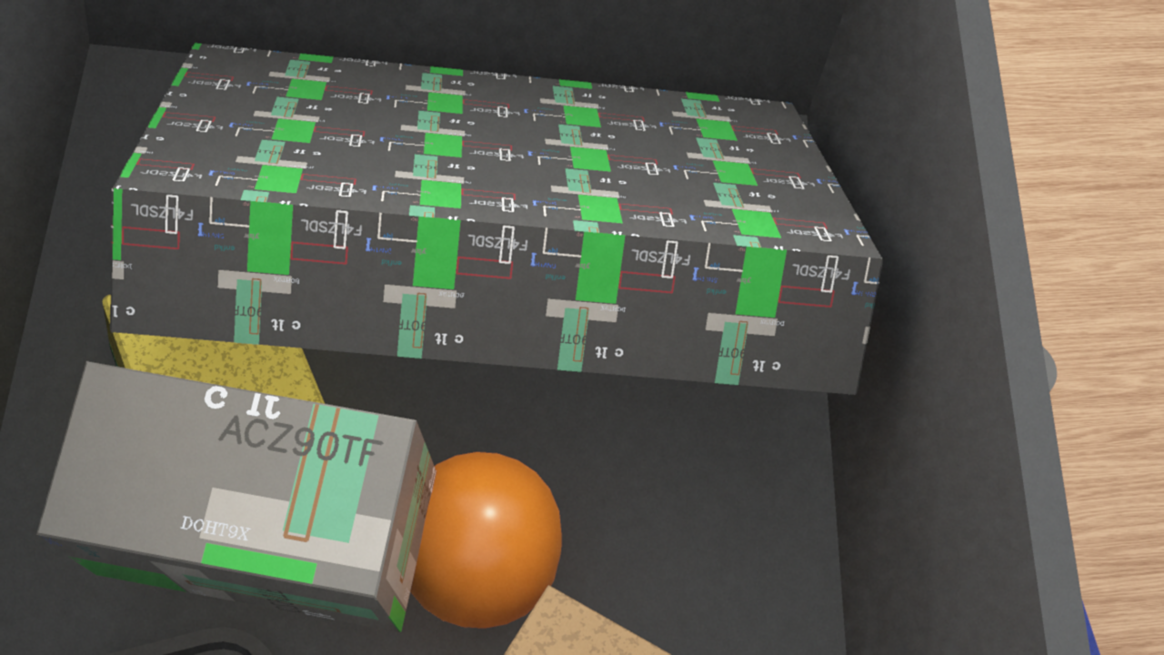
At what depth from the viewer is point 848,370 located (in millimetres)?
705

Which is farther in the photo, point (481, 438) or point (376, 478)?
point (481, 438)

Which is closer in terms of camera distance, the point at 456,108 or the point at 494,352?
the point at 494,352

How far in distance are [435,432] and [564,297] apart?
0.482 ft

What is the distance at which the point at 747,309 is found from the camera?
69.2 cm

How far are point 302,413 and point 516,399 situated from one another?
18.9cm

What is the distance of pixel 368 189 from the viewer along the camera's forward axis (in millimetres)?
690

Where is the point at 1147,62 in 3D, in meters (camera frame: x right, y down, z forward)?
(0.732, -0.343, 2.309)

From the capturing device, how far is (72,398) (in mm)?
792

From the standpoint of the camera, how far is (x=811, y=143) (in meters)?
0.820

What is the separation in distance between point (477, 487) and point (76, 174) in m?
0.286

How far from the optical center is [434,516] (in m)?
0.710

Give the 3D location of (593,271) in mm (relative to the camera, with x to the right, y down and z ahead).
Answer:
(4, -21, 682)

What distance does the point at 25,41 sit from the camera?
0.763 meters

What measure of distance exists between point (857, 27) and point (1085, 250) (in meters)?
1.352

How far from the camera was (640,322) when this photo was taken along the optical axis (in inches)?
27.24

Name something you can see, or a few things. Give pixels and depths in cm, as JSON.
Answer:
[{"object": "box", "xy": [490, 223], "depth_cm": 67.2}]

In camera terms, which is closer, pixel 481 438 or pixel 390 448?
pixel 390 448
